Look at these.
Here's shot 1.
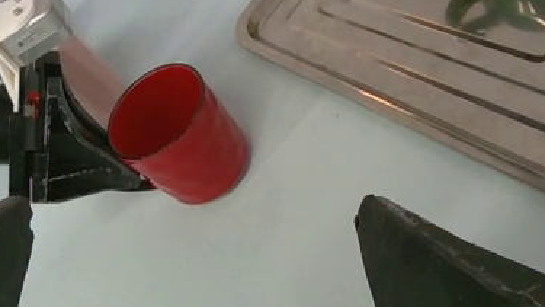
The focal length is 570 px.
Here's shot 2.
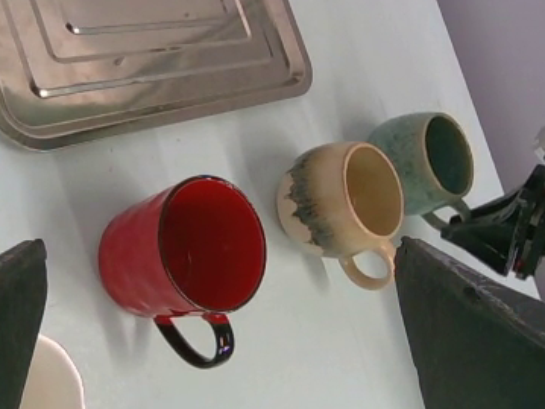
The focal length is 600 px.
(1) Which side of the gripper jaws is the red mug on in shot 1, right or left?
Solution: Left
